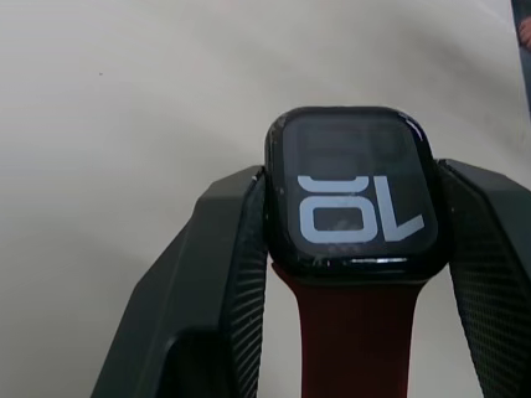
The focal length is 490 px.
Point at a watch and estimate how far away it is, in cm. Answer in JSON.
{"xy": [357, 229], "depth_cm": 8.7}
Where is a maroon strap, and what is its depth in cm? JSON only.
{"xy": [355, 326], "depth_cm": 8.6}
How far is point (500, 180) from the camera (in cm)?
8.4
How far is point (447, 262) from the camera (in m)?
0.09
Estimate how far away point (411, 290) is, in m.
0.09
